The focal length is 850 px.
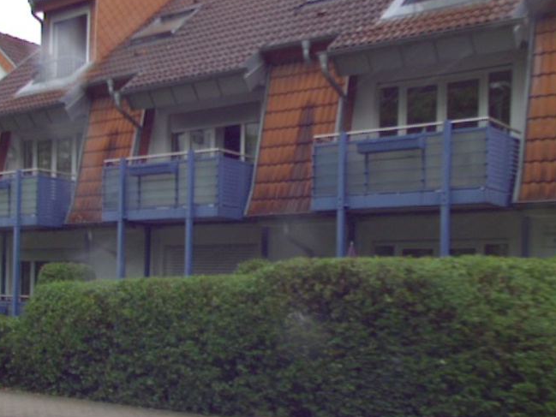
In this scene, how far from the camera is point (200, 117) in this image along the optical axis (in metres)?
17.9

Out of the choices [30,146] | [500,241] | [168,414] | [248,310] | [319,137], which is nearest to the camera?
[248,310]

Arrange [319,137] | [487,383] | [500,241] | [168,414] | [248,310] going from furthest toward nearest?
[319,137]
[500,241]
[168,414]
[248,310]
[487,383]

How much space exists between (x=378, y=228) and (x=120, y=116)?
6038 mm

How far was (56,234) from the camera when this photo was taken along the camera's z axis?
19.5 metres

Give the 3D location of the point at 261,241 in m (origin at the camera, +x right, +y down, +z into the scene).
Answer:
(-0.33, 0.62, 16.51)

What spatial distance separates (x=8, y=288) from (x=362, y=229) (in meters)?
9.90

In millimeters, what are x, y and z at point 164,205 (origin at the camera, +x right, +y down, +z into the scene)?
(-2155, -50, 16001)

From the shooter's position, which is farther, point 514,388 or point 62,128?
point 62,128

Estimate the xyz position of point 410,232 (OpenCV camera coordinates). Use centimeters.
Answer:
(223, 42, 1501)

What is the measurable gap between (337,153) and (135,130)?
5.67 m

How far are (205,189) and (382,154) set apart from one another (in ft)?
11.6

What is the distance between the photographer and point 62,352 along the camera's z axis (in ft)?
43.0

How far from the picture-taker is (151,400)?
11.8 metres

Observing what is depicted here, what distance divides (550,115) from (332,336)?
5375mm

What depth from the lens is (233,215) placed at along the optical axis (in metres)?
15.7

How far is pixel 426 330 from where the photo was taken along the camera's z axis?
9.76 meters

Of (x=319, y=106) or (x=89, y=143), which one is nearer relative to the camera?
(x=319, y=106)

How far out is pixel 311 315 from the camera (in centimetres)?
1032

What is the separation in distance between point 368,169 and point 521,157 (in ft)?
8.90

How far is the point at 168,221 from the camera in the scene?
15880mm

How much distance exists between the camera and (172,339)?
11592mm
